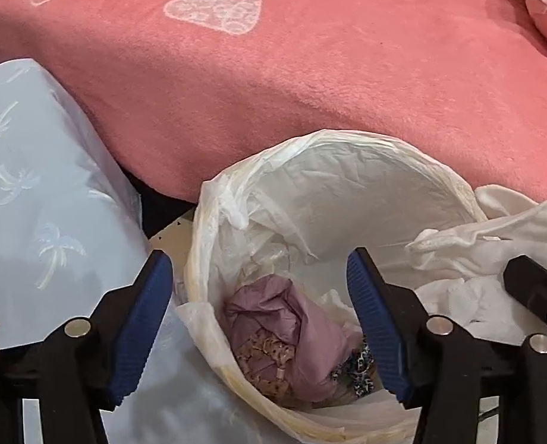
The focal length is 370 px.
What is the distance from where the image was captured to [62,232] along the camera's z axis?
240mm

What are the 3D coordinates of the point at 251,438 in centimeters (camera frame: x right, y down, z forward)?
(-1.2, 12.9, 18.8)

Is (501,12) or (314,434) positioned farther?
(501,12)

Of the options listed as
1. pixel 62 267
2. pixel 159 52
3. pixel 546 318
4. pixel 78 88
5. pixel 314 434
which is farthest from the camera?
pixel 78 88

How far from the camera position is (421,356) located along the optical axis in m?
0.077

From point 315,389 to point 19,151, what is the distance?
1.152 feet

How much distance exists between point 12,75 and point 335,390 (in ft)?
1.600

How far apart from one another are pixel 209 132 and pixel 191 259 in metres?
0.187

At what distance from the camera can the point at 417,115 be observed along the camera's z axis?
30.0cm

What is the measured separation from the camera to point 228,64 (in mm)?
314

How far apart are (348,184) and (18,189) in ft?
0.988

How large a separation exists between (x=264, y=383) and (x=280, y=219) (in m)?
0.168

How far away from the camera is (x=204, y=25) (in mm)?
324

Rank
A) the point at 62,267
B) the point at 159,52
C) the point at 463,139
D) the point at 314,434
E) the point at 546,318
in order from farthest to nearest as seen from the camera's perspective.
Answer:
the point at 159,52
the point at 463,139
the point at 62,267
the point at 314,434
the point at 546,318

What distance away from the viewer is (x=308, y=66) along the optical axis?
313mm

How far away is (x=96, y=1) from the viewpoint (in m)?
0.331

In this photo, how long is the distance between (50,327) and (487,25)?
2.078 ft

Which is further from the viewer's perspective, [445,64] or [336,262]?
[336,262]

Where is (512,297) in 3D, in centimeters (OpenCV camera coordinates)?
(10.4, 3.7, 13.4)

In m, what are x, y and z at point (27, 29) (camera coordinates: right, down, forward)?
(-0.332, -0.244, 0.357)

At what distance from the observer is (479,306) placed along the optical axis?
13.9 centimetres

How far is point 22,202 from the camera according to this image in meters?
0.245

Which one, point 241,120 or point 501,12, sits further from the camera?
point 501,12
